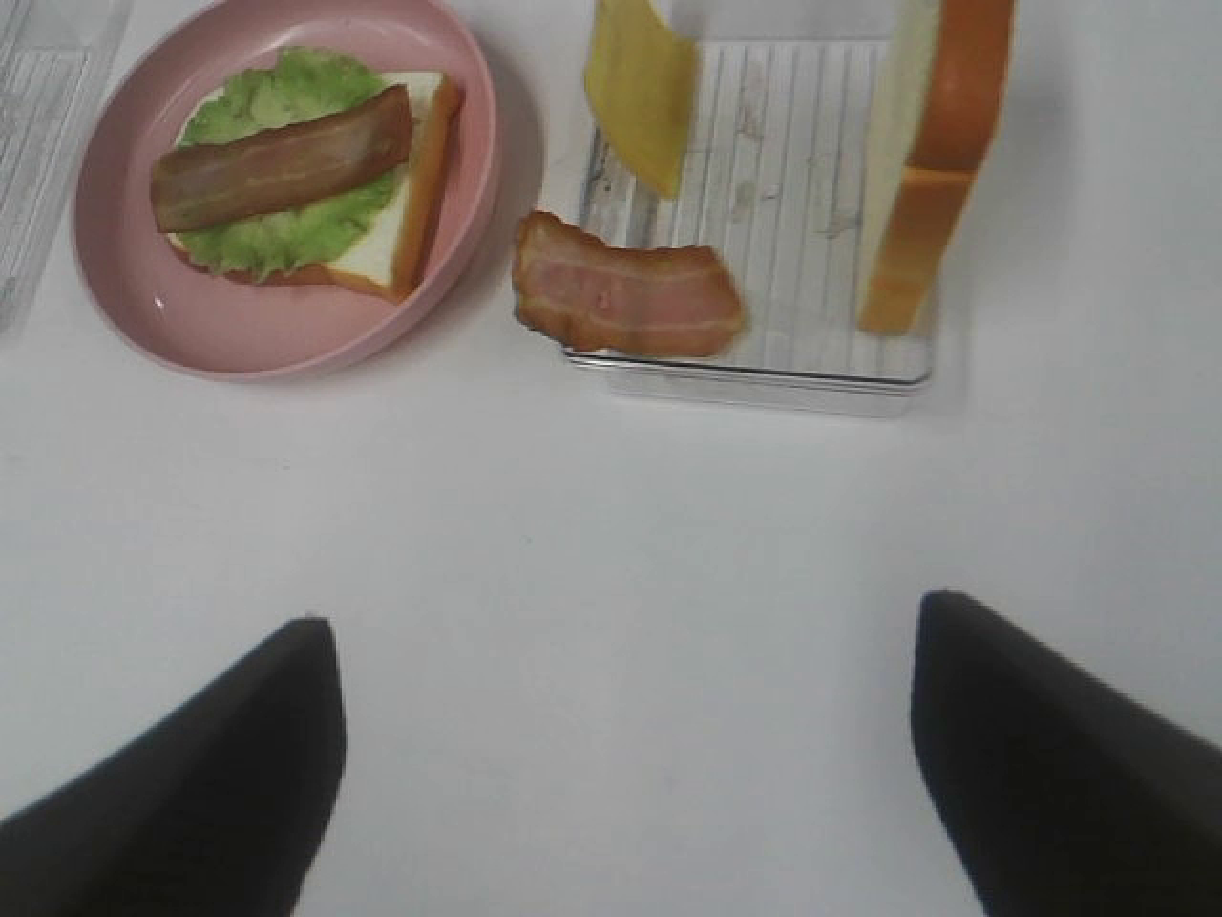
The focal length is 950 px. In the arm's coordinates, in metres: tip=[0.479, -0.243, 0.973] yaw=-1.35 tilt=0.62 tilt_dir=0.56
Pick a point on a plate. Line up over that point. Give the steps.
Plate: at (210, 325)
Where the gripper would land: (749, 647)
Offset right in the image ≈ -0.237 m
Offset up in the image ≈ 0.141 m
Image right, in the arm's axes = (cos(yaw), sin(yaw)) = (cos(-1.35), sin(-1.35)) = (0.219, -0.976)
Image up, in the arm's axes = (-sin(yaw), cos(yaw)) = (0.976, 0.219)
Move = offset right * image right + offset up * image up = -0.237 * (0.219, -0.976) + 0.141 * (0.976, 0.219) = (0.086, 0.262) m
Target = tip + move = (0.479, -0.243) + (0.086, 0.262) = (0.565, 0.019) m
Distance to move = sqrt(0.086^2 + 0.262^2) = 0.276 m
Lined up to begin with (within 0.02 m)? 0.276 >= 0.02, so no
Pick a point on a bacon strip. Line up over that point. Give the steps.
Bacon strip: at (273, 170)
Where the gripper would land: (749, 647)
Offset right in the image ≈ -0.200 m
Offset up in the image ≈ 0.204 m
Image right, in the arm's axes = (cos(yaw), sin(yaw)) = (cos(-1.35), sin(-1.35)) = (0.219, -0.976)
Image up, in the arm's axes = (-sin(yaw), cos(yaw)) = (0.976, 0.219)
Move = offset right * image right + offset up * image up = -0.200 * (0.219, -0.976) + 0.204 * (0.976, 0.219) = (0.155, 0.240) m
Target = tip + move = (0.479, -0.243) + (0.155, 0.240) = (0.634, -0.003) m
Distance to move = sqrt(0.155^2 + 0.240^2) = 0.286 m
Lined up to begin with (within 0.02 m)? 0.286 >= 0.02, so no
